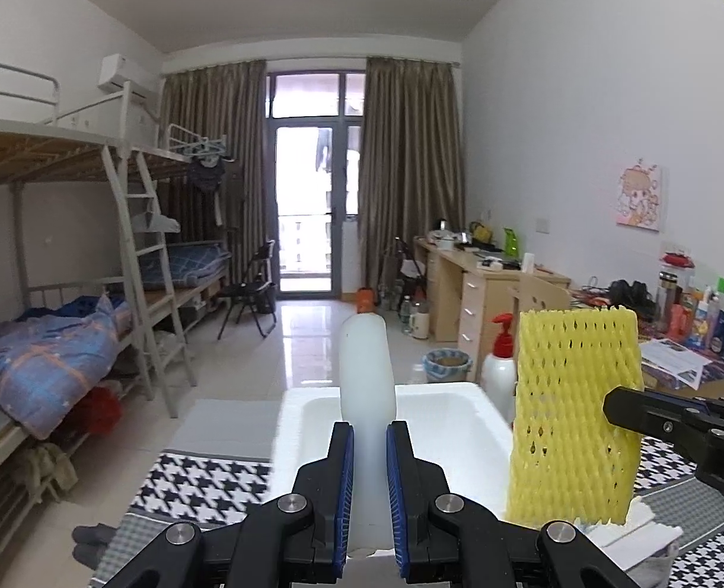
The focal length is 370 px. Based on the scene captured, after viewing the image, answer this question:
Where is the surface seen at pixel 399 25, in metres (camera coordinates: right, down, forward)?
(0.385, -2.950, 3.178)

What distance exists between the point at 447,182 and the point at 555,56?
203.8cm

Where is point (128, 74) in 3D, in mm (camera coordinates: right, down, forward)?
(-2230, -2214, 2535)

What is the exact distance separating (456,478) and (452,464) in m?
0.01

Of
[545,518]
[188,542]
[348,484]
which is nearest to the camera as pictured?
[188,542]

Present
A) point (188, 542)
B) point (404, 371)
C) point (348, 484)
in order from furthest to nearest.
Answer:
point (404, 371), point (348, 484), point (188, 542)

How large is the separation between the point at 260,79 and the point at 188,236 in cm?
189.3

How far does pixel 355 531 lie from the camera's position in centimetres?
10.1

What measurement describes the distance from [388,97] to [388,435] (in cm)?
406.5

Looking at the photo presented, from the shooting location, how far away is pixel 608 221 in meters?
1.55

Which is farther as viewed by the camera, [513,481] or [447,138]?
[447,138]

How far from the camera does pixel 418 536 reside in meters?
0.07

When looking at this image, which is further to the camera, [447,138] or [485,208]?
[447,138]

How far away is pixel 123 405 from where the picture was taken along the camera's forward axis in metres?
1.78

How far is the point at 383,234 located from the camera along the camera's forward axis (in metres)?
3.82

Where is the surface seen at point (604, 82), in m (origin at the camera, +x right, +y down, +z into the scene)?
(1.265, -1.187, 1.392)

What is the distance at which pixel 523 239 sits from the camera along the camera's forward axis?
98.66 inches

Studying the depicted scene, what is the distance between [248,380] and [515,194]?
2.37 meters

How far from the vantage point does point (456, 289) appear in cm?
267.8

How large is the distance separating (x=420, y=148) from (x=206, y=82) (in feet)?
8.25

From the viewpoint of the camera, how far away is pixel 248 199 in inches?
143.89

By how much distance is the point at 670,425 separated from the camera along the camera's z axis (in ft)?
0.35
